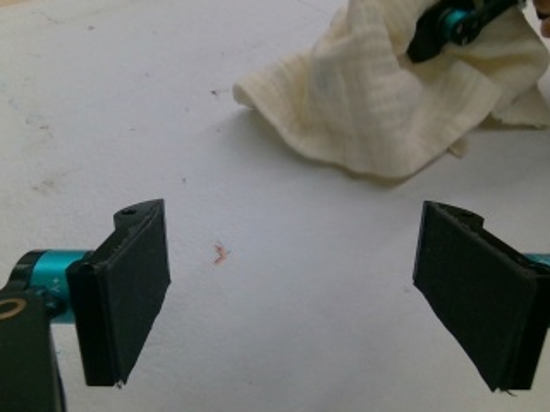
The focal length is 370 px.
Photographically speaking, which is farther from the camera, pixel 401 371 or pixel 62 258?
pixel 401 371

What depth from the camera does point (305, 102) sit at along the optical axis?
0.22 metres

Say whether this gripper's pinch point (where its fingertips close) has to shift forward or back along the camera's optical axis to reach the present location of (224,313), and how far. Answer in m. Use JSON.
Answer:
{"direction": "forward", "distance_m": 0.047}

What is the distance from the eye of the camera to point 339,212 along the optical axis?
203 mm

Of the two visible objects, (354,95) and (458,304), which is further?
(354,95)

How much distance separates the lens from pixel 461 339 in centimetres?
8.6

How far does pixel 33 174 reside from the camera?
0.20 metres

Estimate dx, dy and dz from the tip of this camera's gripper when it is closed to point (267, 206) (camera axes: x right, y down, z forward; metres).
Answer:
(-0.008, -0.007, 0.088)

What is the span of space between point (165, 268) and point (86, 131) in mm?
170

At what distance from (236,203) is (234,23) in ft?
0.73

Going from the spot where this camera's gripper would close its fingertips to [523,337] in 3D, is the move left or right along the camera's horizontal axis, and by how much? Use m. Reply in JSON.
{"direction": "right", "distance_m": 0.042}

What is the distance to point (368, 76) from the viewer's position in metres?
0.20

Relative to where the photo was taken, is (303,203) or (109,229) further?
(303,203)

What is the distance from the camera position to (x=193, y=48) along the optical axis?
30.9cm

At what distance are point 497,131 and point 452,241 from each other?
21.0 centimetres

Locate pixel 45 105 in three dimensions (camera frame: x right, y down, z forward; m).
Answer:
(-0.158, -0.069, 0.247)

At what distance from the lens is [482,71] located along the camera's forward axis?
229 millimetres

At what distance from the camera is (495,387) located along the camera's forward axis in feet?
0.25

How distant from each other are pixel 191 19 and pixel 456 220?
334 mm

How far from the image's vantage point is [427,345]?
159 mm

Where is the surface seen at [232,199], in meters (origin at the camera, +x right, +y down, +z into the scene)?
(-0.023, -0.003, 0.203)

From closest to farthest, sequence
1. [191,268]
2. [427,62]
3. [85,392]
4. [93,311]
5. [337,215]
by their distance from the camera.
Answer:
[93,311] < [85,392] < [191,268] < [337,215] < [427,62]

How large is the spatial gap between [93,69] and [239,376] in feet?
0.83

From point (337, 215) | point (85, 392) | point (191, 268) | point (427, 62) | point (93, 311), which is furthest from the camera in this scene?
point (427, 62)

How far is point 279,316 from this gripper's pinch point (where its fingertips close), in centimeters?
6.3

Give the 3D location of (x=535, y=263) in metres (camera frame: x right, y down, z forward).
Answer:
(0.050, 0.011, 0.073)
